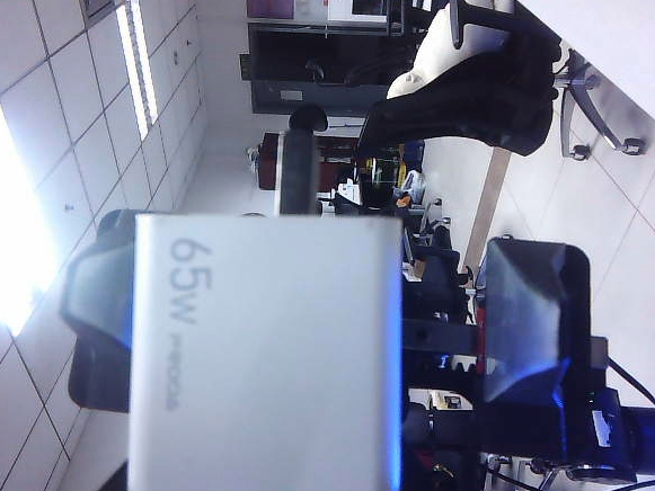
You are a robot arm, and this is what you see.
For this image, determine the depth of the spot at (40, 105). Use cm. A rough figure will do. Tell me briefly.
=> From the lens, the spot at (40, 105) is about 274 cm away.
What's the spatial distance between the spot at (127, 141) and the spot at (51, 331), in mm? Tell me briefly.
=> A string stretched from the spot at (127, 141) to the spot at (51, 331) would measure 1496 mm.
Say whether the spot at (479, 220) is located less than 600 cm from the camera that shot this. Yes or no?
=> yes
